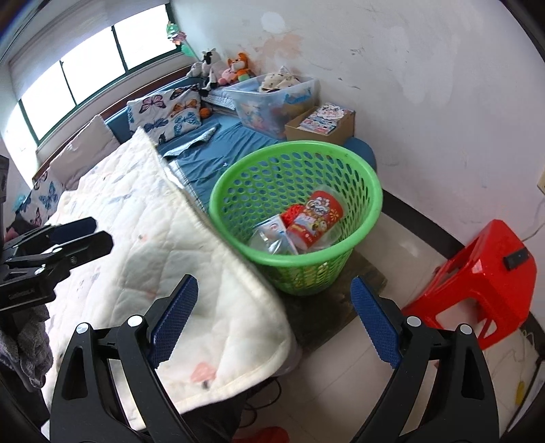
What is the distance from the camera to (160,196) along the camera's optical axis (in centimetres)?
30.2

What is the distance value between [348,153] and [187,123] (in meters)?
1.299

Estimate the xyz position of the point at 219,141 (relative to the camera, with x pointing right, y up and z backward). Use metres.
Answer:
(-0.292, 0.417, -1.036)

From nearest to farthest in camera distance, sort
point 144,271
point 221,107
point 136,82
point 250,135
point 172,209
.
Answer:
point 144,271
point 172,209
point 250,135
point 221,107
point 136,82

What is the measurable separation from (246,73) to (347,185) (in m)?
1.215

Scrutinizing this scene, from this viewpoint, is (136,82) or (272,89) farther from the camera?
(136,82)

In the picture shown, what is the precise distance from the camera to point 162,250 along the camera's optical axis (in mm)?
232

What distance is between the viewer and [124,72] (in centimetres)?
139.8

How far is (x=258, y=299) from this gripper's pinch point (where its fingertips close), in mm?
62

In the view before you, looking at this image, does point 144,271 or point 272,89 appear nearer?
point 144,271

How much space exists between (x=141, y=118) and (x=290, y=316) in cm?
158.2

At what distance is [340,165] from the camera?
0.374 meters

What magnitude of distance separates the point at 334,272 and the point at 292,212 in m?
0.155

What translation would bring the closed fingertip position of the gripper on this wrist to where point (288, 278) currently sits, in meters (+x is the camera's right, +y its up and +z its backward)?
(0.023, -0.060, -0.208)

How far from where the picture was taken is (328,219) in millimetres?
383

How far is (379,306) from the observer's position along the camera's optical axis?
0.079 metres

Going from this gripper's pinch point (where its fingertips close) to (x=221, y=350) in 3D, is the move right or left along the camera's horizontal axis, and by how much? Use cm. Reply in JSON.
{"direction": "left", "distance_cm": 4.6}

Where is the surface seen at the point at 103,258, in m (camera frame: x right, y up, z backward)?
(-0.265, -0.059, -0.241)

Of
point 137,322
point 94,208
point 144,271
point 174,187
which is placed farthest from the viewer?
point 94,208

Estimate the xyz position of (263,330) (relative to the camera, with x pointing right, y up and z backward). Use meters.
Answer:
(-0.009, -0.093, -0.160)

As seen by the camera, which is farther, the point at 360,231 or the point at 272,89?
the point at 272,89

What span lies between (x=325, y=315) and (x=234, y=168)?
1.157 ft

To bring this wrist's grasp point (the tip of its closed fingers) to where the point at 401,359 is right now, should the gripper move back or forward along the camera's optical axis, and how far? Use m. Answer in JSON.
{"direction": "back", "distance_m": 0.079}

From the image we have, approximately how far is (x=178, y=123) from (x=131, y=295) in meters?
1.400

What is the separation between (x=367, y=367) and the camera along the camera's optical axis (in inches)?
22.54

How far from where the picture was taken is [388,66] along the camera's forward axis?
52.9 cm

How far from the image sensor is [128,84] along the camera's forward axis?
1.427 m
